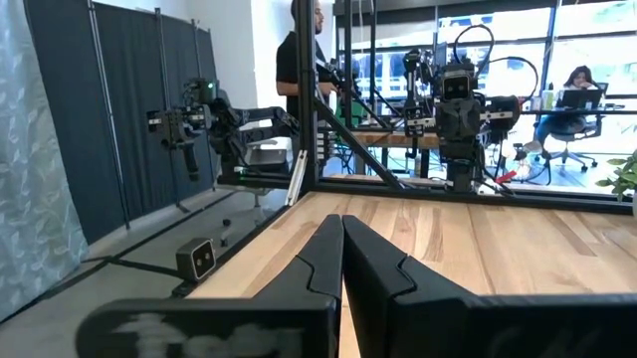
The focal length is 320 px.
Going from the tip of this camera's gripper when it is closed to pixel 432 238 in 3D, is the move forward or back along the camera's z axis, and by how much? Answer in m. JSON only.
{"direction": "forward", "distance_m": 0.451}

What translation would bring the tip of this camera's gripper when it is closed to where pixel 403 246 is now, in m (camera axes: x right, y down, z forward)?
(0.134, 0.096, 0.429)

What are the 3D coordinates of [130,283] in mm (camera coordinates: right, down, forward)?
(-1156, 667, 2006)

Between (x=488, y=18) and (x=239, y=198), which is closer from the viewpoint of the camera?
(x=239, y=198)

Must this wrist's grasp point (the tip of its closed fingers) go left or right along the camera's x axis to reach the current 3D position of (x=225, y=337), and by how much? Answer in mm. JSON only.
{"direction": "left", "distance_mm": 20}

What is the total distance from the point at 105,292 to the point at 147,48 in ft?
6.318

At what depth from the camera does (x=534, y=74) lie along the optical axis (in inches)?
151.02

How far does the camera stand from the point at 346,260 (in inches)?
3.49

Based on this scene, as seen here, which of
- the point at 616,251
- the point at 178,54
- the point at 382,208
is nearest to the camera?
the point at 616,251

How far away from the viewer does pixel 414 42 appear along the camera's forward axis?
413.4cm

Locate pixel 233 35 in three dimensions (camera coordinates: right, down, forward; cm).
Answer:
(-85.7, -146.0, 333.4)

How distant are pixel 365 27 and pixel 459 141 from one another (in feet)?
11.801

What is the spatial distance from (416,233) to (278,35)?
11.883 ft

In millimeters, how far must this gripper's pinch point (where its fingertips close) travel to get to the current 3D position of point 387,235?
491

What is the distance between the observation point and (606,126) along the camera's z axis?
3370mm

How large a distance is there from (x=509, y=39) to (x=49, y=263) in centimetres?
493.8

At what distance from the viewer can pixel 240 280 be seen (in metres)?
0.448

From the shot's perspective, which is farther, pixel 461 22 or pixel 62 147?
pixel 461 22

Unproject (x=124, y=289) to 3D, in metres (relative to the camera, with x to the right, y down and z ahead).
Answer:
(-1.162, 0.686, 1.952)

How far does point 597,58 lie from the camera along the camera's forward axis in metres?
3.635

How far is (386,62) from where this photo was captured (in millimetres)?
3944

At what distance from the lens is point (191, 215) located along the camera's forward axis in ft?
9.817

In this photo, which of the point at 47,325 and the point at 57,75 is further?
the point at 57,75

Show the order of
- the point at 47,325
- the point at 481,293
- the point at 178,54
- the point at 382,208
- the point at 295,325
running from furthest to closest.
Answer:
the point at 178,54, the point at 47,325, the point at 382,208, the point at 481,293, the point at 295,325

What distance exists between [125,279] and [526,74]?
454.6 centimetres

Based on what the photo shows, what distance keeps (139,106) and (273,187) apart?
2266 mm

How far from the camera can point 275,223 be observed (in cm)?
64.1
